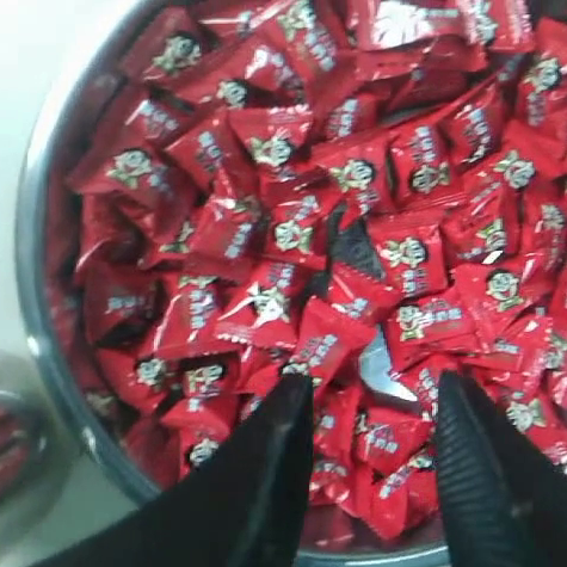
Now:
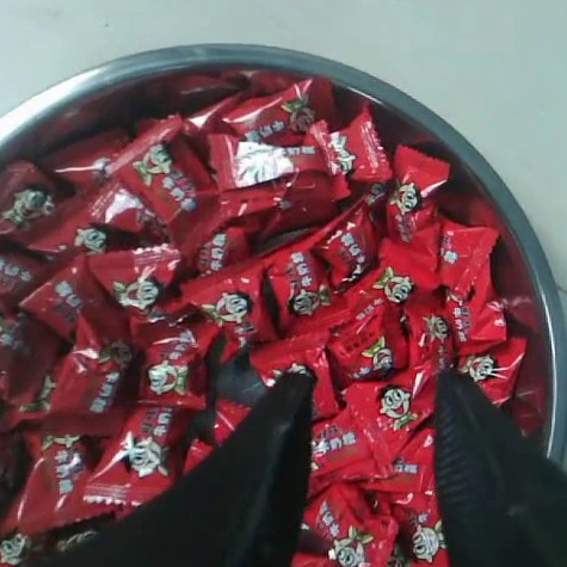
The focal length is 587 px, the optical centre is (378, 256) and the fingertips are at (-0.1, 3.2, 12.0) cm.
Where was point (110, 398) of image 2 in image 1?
[243, 246]
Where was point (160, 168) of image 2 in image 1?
[303, 24]
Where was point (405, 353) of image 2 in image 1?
[517, 240]
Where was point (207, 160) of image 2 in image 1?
[345, 20]
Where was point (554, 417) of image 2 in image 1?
out of view
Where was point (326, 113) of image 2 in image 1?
out of view
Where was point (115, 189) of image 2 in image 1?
[257, 44]
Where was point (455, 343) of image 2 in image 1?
out of view
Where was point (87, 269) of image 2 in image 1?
[227, 122]
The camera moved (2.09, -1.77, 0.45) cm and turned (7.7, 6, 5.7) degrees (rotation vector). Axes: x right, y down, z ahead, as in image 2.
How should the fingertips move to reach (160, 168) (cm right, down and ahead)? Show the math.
Match in image 1: (303, 24)
Lens distortion: small
Without the rotation = (303, 24) rotated by (-7.7, -6, -5.7) degrees = (225, 119)
Parallax in x = 225 - 160 = 65 px
Pixels from centre = 225 - 378 = -153 px
Depth = (focal length * move right - pixels from centre * move ahead) / parallax = (587 * 2.09 - (-153) * 0.45) / 65 = (1226.83 - (-68.85)) / 65 = 1295.68 / 65 = 19.9 cm
Right of the camera = (x - centre x) * depth / focal length = (160 - 378) * 19.9 / 587 = -7.4 cm
Down from the camera = (y - centre y) * depth / focal length = (168 - 256) * 19.9 / 587 = -3.0 cm
From the fingertips = (right, down, depth) - fingertips = (-7.4, -3.0, 19.9) - (-0.1, 3.2, 12.0) = (-7.3, -6.2, 7.9) cm
Between the fingers? no
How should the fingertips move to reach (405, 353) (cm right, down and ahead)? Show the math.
Match in image 1: (517, 240)
Lens distortion: small
Without the rotation = (517, 240) rotated by (-7.7, -6, -5.7) degrees = (456, 308)
Parallax in x = 456 - 405 = 51 px
Pixels from centre = 456 - 378 = 78 px
Depth = (focal length * move right - pixels from centre * move ahead) / parallax = (587 * 2.09 - 78 * 0.45) / 51 = (1226.83 - 35.1) / 51 = 1191.73 / 51 = 23.4 cm
Right of the camera = (x - centre x) * depth / focal length = (405 - 378) * 23.4 / 587 = 1.1 cm
Down from the camera = (y - centre y) * depth / focal length = (353 - 256) * 23.4 / 587 = 3.9 cm
From the fingertips = (right, down, depth) - fingertips = (1.1, 3.9, 23.4) - (-0.1, 3.2, 12.0) = (1.2, 0.7, 11.4) cm
Between the fingers? no
